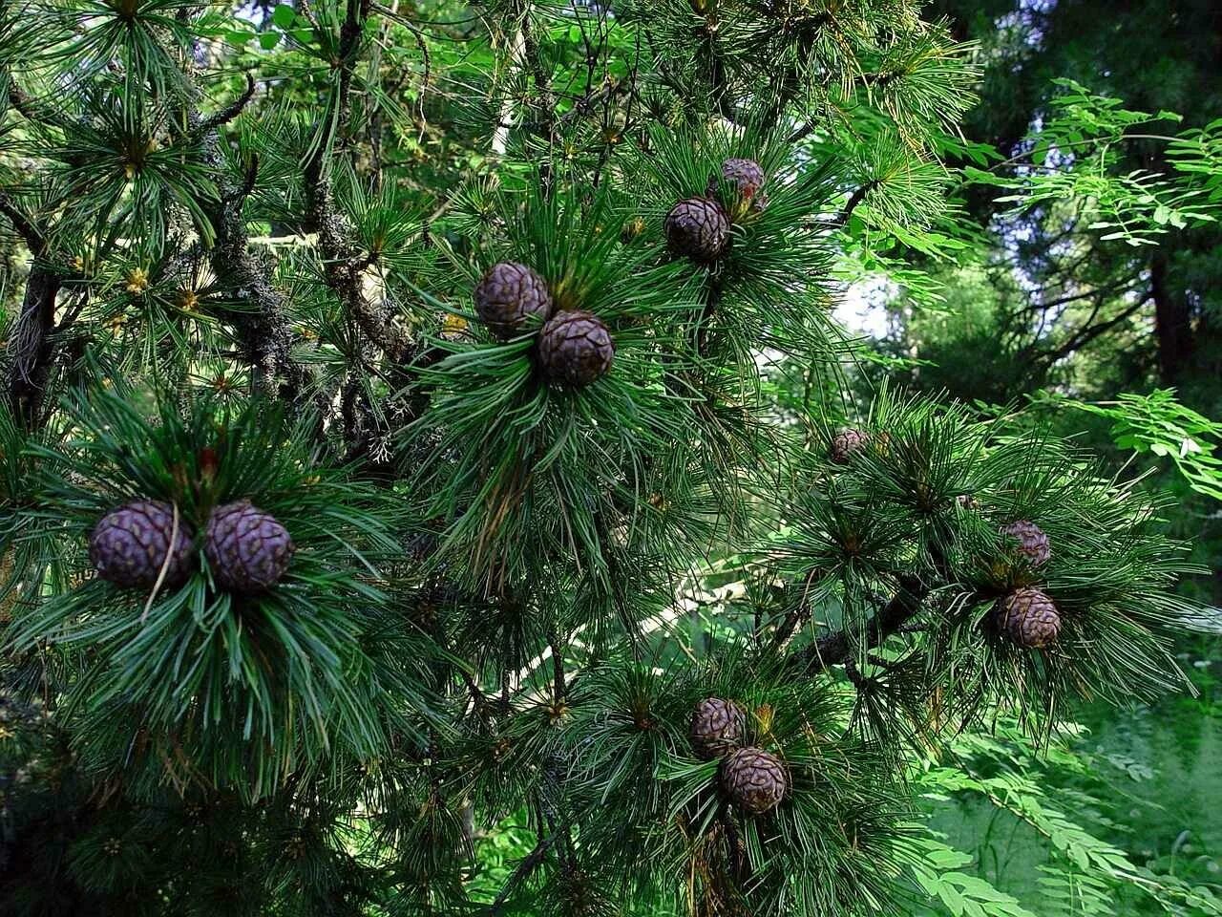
Input: Give your best guess for how wide the pine cone at pixel 140,545 is.
Output: 58 mm.
Input: What depth does the camera see the pine cone at pixel 140,545 at?
Output: 616 mm.
